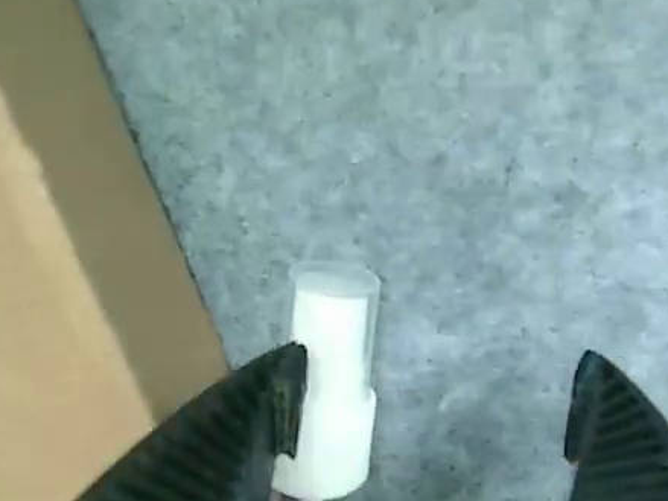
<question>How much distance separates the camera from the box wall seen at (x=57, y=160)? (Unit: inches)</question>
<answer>3.9</answer>
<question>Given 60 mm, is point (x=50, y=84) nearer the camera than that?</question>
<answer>No</answer>
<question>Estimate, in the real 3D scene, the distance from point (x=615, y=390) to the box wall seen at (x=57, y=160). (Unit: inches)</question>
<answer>3.6</answer>
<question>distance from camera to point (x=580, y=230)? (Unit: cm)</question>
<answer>12.9</answer>
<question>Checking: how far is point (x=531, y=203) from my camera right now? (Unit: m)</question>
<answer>0.128</answer>
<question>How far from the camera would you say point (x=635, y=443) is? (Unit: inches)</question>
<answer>3.8</answer>
